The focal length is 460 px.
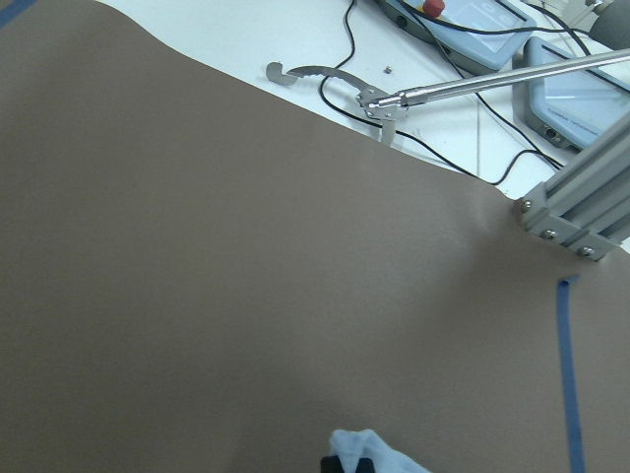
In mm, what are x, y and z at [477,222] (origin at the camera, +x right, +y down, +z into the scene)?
(114, -12, 323)

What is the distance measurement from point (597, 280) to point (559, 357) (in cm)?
8.6

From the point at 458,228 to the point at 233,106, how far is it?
171 mm

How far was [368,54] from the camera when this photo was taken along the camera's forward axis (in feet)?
1.939

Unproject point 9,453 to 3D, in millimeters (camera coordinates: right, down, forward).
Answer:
(-112, 78, 166)

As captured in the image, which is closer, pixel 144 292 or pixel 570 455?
pixel 144 292

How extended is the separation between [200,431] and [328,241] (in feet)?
0.405

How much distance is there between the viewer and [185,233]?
0.239 metres

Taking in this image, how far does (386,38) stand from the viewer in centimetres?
62.6

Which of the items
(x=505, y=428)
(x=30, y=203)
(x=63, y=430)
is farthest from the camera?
(x=505, y=428)

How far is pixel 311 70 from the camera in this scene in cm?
51.2

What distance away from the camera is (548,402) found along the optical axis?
26.3 cm

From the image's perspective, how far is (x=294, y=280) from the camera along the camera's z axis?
0.811 ft

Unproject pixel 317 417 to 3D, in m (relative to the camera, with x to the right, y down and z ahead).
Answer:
(0.001, 0.083, 0.212)

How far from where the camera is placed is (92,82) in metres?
0.271

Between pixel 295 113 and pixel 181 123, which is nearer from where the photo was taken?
pixel 181 123

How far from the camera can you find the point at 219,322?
0.220 meters

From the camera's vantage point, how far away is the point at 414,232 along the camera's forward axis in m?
0.297

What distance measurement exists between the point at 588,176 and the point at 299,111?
19.2cm

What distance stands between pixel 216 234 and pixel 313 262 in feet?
0.183

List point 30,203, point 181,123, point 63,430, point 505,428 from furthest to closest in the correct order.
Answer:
point 181,123, point 505,428, point 30,203, point 63,430
